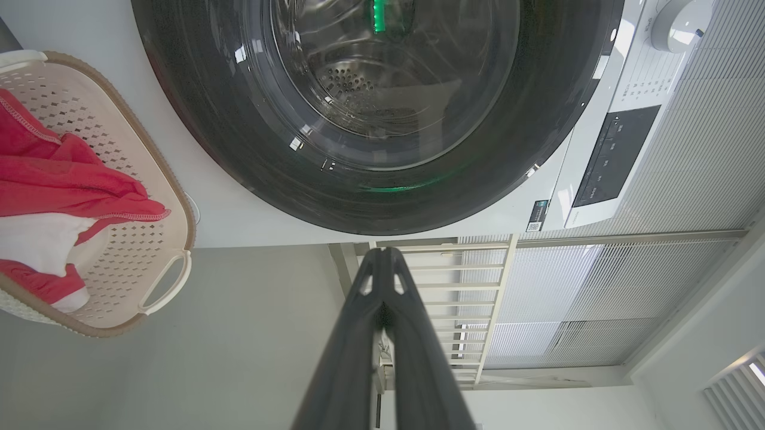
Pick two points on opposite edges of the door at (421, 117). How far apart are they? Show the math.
Real span ≈ 45.3 cm
Edges: (180, 117), (580, 117)
Span in the image = 580 − 180 = 400 px
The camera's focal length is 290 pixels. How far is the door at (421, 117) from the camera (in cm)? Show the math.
Distance = focal length × real span ÷ span in the image = 290 × 45.3 ÷ 400 = 32.8 cm
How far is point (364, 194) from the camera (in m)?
0.397
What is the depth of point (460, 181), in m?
0.379
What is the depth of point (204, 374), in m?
0.626
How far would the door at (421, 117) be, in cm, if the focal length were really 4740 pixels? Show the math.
Distance = focal length × real span ÷ span in the image = 4740 × 45.3 ÷ 400 = 536.8 cm
